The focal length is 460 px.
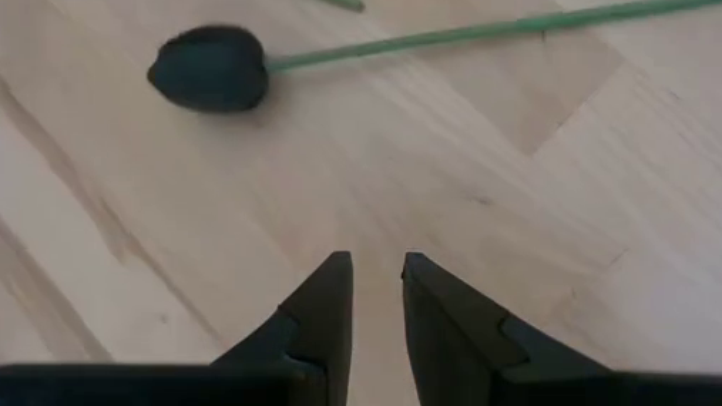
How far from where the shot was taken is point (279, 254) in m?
0.190

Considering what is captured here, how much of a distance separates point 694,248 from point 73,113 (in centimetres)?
26.0

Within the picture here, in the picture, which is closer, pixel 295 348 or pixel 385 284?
pixel 295 348

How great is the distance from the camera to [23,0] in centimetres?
21.2

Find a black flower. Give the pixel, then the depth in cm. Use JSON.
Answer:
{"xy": [210, 69], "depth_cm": 16.5}

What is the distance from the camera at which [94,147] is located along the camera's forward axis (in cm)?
20.5

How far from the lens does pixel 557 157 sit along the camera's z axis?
17.2cm

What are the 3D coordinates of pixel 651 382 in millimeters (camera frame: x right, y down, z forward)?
(22, 14, 37)

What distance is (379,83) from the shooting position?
0.598 ft

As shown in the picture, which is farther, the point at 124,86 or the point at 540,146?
the point at 124,86

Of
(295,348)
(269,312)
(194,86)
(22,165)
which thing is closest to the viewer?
(295,348)

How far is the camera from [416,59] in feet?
0.590

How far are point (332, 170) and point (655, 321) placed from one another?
0.421 feet

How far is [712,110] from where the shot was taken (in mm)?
163

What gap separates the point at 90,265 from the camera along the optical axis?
0.677 ft

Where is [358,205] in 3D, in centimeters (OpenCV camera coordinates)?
(-0.1, 0.1, 18.4)

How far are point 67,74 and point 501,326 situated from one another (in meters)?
0.224

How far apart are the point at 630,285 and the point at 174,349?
0.600ft
